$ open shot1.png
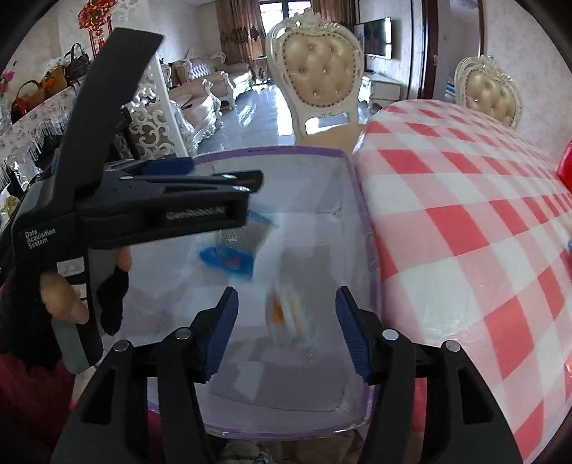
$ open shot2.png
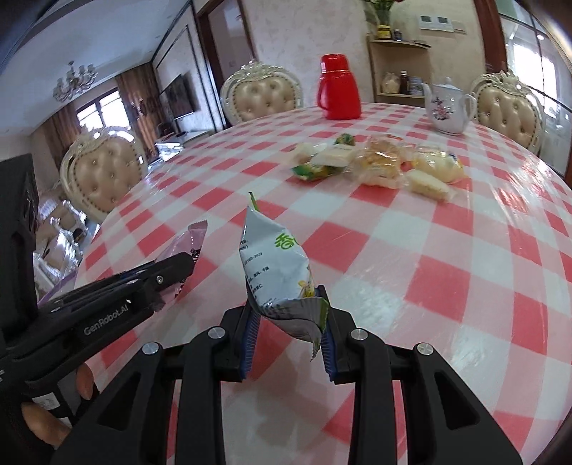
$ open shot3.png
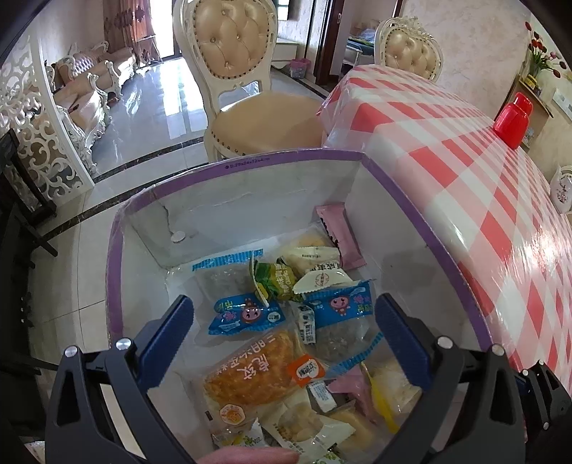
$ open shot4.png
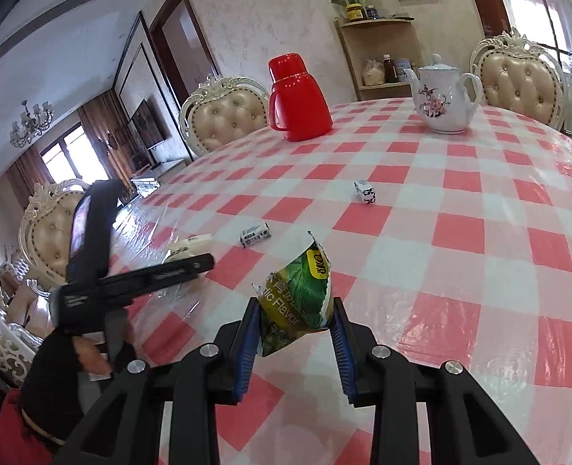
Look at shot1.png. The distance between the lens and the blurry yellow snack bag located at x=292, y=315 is 10 inches.
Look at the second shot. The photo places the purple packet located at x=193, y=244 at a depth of 6 inches.
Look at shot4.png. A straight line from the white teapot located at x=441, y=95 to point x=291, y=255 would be 16 inches long.
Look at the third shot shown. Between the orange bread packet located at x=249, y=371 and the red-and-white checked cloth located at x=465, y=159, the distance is 15 inches.
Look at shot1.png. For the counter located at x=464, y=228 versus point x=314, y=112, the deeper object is point x=314, y=112.
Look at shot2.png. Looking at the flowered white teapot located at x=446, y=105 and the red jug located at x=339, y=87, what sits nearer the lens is the flowered white teapot.
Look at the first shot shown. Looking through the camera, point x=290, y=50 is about 27 inches away.
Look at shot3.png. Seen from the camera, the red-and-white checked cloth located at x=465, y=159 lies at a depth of 9 inches.
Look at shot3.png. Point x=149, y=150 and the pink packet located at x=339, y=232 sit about 64 inches from each other.
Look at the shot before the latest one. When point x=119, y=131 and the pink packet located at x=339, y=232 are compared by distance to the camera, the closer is the pink packet located at x=339, y=232.
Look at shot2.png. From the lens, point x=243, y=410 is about 4 inches away.
